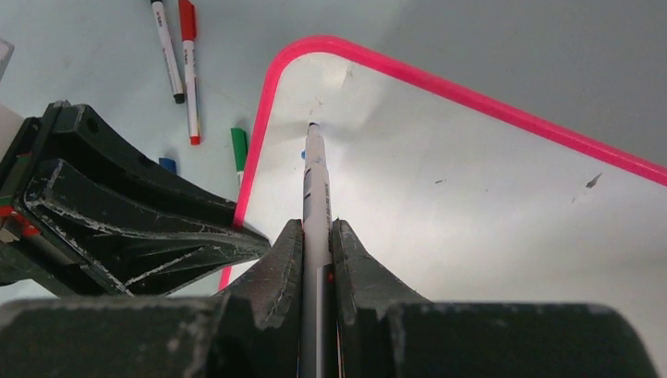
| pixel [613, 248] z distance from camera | 19.4 cm. |
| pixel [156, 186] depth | 20.7 cm. |
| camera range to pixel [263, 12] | 38.8 cm. |
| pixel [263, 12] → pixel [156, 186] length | 25.2 cm. |
